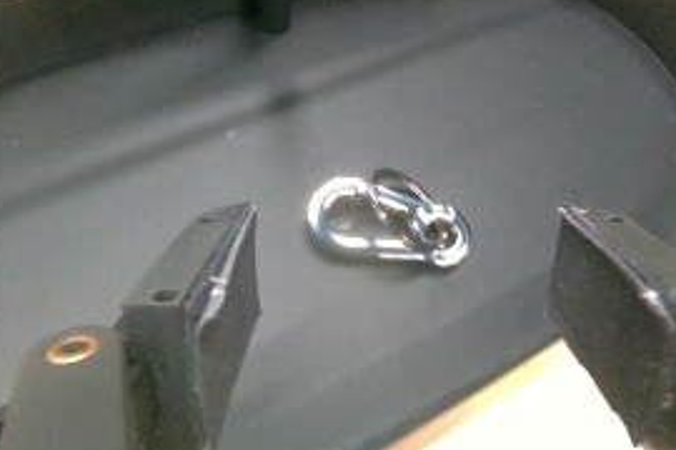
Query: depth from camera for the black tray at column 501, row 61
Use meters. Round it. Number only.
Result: 0.21
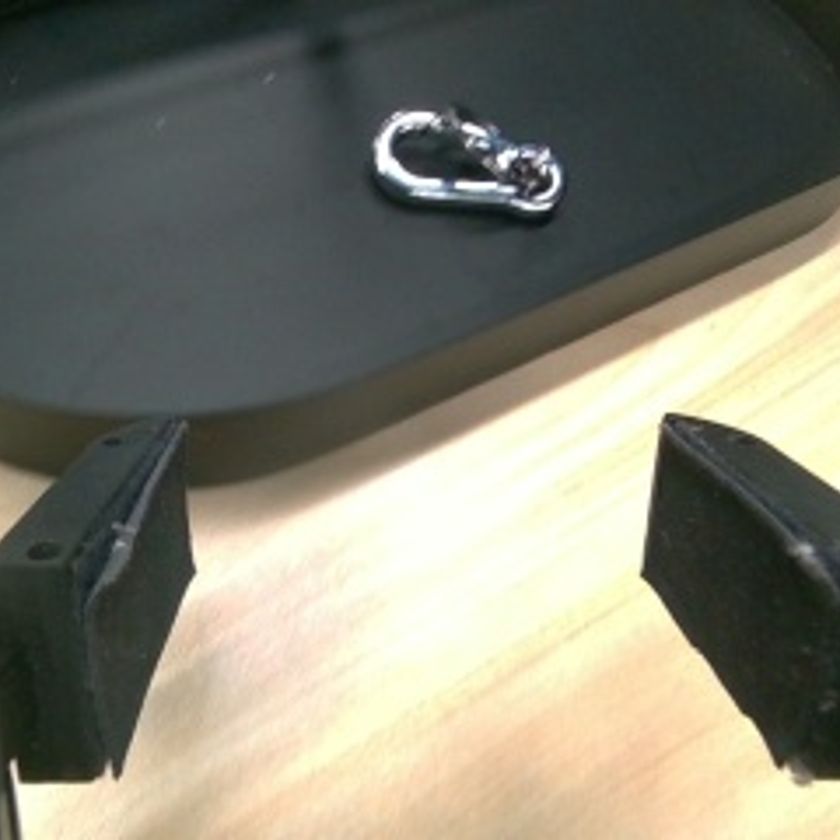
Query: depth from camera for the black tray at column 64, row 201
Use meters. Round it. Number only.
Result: 0.17
